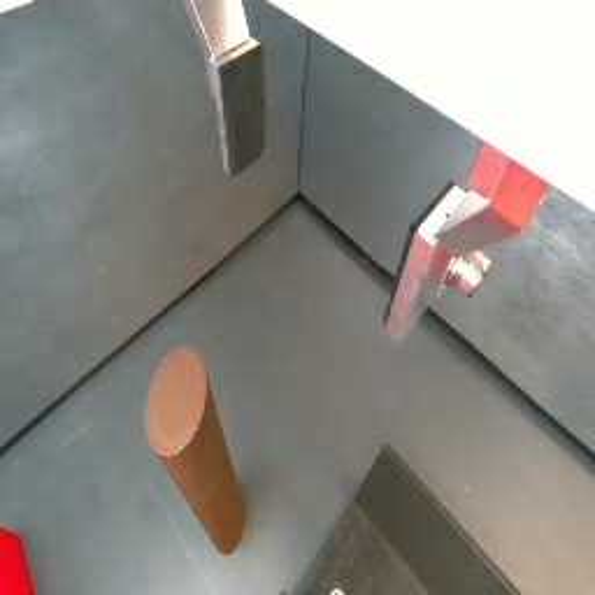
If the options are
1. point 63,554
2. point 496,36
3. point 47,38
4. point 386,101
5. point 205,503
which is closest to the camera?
point 496,36

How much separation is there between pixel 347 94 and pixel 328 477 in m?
0.29

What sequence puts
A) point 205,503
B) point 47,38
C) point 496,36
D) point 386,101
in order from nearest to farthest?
point 496,36 < point 205,503 < point 47,38 < point 386,101

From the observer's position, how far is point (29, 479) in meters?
0.28

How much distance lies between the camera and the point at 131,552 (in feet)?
0.83

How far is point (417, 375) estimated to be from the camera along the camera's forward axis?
31.7cm

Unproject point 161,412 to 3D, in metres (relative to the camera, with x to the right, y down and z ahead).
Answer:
(-0.049, 0.032, 0.139)

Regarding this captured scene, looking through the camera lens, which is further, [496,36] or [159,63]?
[159,63]

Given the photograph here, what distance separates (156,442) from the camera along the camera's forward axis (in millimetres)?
134

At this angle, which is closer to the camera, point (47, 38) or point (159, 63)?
point (47, 38)

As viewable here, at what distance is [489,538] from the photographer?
257 millimetres

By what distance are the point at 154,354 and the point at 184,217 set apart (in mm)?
100

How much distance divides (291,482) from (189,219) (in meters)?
0.20

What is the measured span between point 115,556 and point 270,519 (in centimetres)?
11.0

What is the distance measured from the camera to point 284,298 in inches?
13.94

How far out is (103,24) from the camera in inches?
11.87

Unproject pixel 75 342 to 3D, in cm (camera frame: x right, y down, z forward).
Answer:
(-17.9, 2.7, 30.1)

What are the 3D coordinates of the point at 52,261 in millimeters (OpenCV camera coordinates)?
(-192, -23, 290)

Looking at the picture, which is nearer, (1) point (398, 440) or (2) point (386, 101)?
(1) point (398, 440)

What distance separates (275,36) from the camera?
387 millimetres

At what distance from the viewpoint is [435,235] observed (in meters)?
0.10

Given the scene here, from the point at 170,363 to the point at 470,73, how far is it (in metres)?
0.13

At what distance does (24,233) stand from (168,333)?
0.13m
